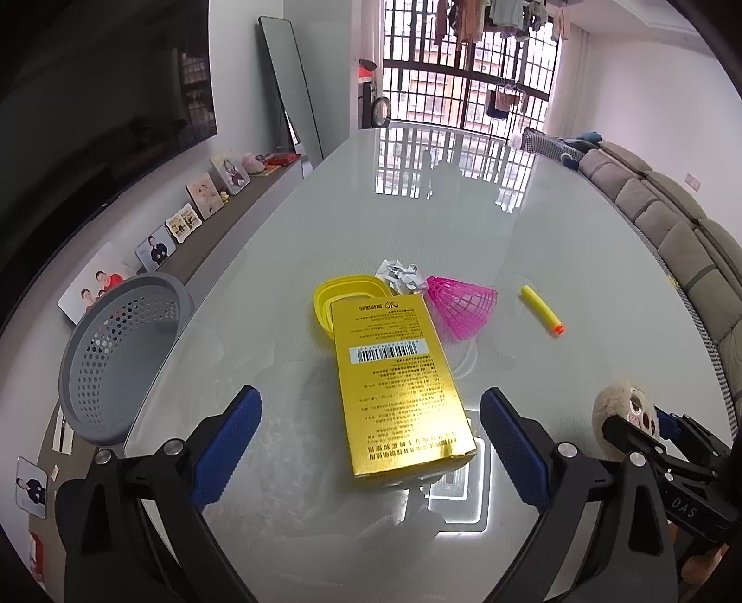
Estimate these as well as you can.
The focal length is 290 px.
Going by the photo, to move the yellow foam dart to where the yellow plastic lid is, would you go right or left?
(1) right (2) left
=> 2
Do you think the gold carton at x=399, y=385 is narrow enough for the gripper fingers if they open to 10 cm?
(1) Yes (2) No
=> 1
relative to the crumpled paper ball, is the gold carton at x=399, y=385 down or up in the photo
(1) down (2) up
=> 1
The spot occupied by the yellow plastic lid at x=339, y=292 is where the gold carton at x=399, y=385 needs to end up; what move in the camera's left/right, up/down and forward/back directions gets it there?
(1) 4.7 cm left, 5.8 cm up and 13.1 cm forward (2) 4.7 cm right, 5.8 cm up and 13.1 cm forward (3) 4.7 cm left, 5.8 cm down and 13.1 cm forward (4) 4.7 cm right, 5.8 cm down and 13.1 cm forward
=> 1
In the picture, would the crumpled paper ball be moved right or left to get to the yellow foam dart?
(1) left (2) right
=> 2
